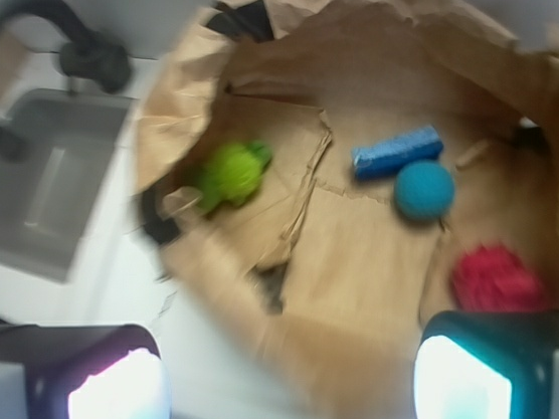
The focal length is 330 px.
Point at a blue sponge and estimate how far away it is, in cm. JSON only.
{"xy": [382, 159], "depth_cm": 23.8}
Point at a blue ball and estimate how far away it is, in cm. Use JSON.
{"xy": [424, 186], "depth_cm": 22.1}
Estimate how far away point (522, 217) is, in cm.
23.5
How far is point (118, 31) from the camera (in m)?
0.294
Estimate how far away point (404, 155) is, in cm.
23.8
